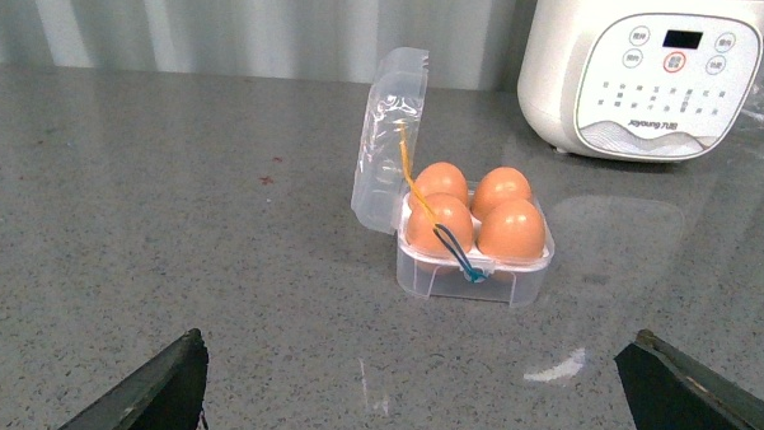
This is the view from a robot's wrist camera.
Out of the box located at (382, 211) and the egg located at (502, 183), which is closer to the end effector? The box.
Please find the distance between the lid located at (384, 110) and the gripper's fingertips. About 23.8 cm.
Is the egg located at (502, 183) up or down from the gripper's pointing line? Down.
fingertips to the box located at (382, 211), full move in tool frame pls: 0.1 cm right, 7.9 cm down, 21.8 cm forward.
